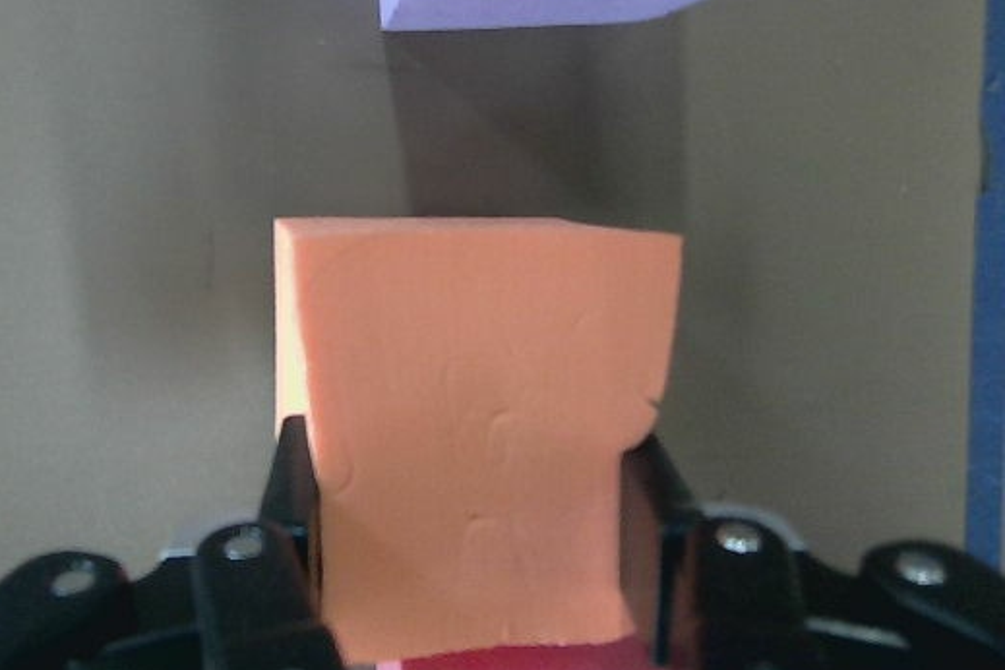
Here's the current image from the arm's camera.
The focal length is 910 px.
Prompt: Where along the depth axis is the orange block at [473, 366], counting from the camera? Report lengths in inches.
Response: 5.3

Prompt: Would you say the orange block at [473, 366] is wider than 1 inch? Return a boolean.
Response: True

